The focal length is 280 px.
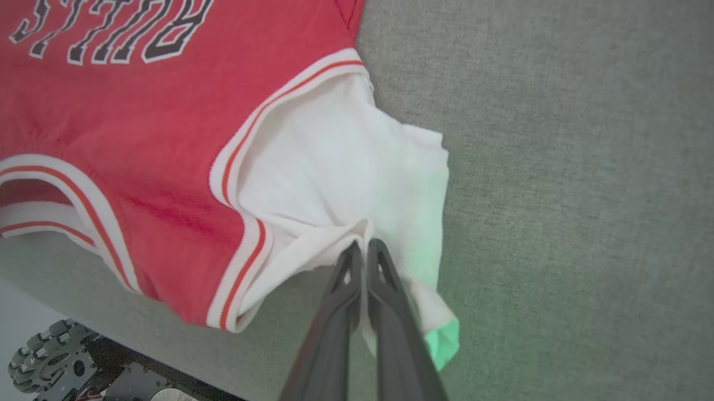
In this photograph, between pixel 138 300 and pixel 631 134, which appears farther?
pixel 138 300

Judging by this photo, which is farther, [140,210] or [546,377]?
[140,210]

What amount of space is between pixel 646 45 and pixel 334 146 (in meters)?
0.151

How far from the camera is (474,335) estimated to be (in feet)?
0.414

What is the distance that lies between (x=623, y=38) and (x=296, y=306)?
205 millimetres

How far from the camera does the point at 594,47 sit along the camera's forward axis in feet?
0.397

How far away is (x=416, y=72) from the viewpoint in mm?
136

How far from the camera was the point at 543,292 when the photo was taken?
12.0cm

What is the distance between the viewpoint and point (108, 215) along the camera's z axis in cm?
15.3

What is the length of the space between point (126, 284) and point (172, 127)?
0.092 m

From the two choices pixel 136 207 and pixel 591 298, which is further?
pixel 136 207

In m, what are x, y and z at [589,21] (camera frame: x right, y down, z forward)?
(0.110, -0.083, 0.123)

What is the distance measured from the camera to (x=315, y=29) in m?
0.138

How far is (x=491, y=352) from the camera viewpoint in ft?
0.409

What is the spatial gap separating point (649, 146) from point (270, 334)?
20.4 centimetres

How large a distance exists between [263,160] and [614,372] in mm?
190

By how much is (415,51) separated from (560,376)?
0.167 metres

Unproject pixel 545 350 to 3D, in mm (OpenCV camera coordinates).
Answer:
(85, 68, 120)

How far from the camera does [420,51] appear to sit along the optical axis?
13.7 cm

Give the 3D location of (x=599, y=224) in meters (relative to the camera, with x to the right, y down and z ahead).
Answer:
(0.106, 0.011, 0.117)

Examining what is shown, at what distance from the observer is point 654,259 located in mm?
113
